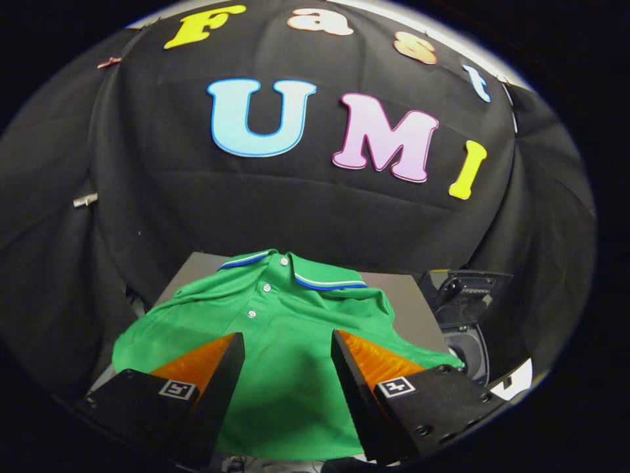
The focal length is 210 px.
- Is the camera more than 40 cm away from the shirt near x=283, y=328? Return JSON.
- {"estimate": false}
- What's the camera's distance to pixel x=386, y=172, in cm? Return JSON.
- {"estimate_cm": 69.2}
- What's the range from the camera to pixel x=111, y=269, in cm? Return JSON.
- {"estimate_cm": 57.8}
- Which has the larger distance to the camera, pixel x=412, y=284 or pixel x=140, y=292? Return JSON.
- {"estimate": "pixel x=140, y=292"}
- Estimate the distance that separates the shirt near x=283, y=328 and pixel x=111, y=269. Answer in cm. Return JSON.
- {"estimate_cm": 89.5}
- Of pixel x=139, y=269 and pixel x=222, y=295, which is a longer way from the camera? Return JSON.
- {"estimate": "pixel x=139, y=269"}
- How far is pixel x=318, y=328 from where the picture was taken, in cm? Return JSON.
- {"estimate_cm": 19.0}
